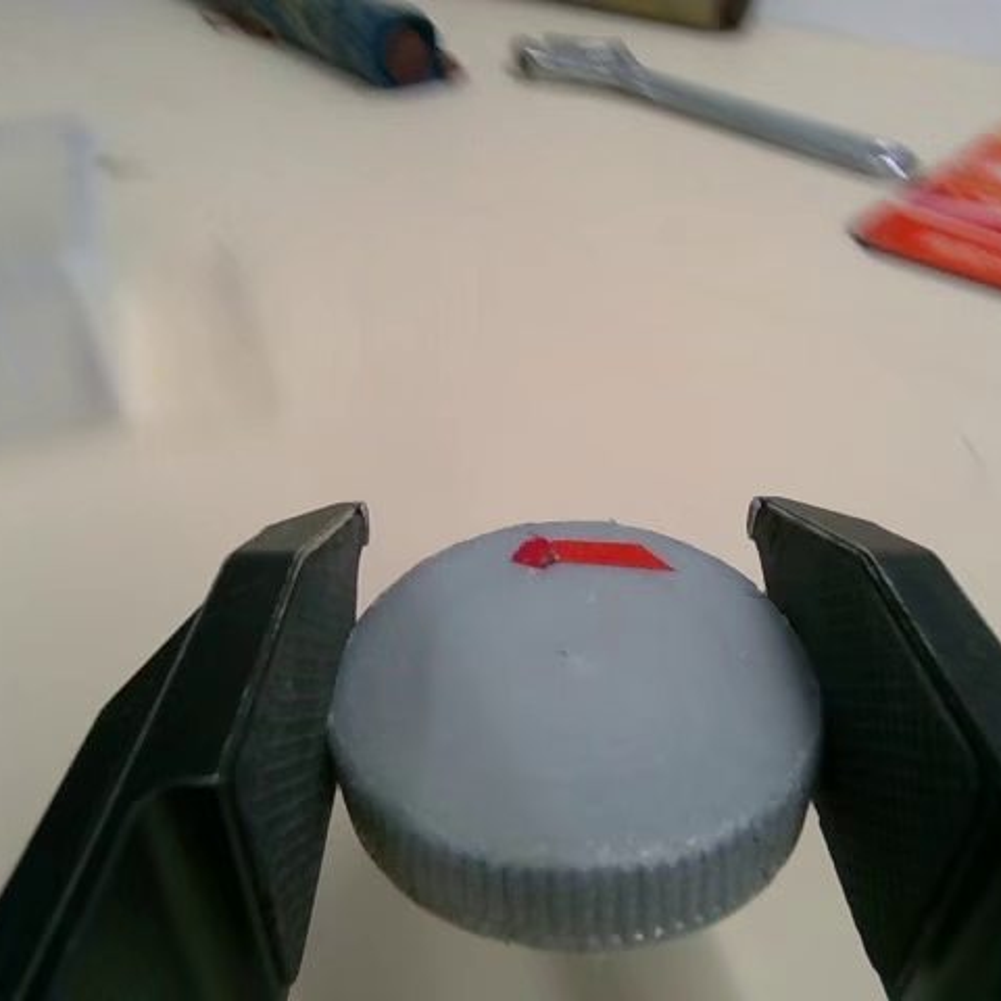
**Question:** Estimate the camera's range to the grey lid.
**Answer:** ~2.8 inches

**Question:** Teleop here, how wide is the grey lid so I can set the jaws?
**Answer:** ~1.8 inches

